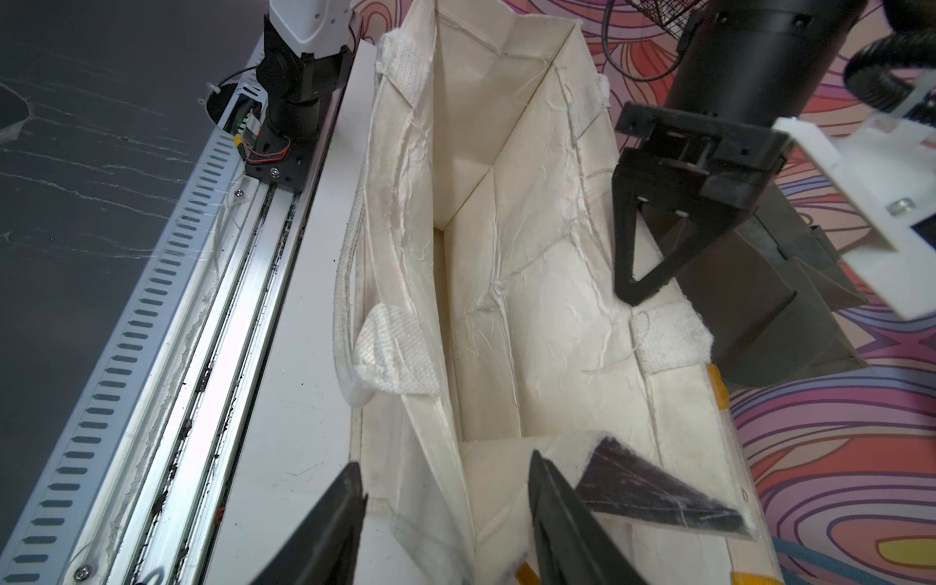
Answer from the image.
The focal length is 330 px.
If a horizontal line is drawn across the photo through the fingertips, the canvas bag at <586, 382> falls above it.
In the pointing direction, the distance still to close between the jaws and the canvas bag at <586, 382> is 11 centimeters.
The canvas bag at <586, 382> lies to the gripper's right.
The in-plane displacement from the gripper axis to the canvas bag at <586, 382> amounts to 9 centimeters to the right and 6 centimeters down.
